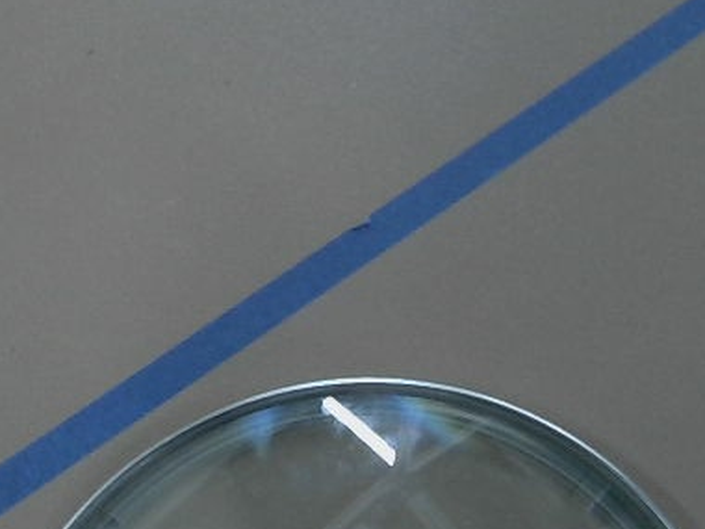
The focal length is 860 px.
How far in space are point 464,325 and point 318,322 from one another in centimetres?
3.7

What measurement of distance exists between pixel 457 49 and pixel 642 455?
0.12 meters

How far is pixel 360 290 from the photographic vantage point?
0.716 feet

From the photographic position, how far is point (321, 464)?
204mm

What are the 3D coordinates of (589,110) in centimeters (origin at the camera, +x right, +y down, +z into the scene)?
(6.4, -4.1, 23.7)

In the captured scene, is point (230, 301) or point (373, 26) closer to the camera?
point (230, 301)

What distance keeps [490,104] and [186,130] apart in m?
0.08

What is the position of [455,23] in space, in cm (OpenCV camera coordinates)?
(2.8, -6.5, 24.1)

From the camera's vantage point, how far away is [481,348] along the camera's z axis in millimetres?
216

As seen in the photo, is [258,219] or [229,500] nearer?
[229,500]

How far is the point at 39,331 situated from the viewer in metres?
0.21

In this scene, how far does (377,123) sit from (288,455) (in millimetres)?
90

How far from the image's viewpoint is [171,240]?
218mm

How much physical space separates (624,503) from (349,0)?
15.0cm

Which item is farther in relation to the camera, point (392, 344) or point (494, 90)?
point (494, 90)

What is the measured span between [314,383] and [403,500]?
35 mm

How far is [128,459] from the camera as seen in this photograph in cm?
20.2

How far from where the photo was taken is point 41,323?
8.27 inches

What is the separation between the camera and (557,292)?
0.22 m

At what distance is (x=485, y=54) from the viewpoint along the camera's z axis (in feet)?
0.78

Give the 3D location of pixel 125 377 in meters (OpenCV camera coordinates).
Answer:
(-0.055, 0.028, 0.208)
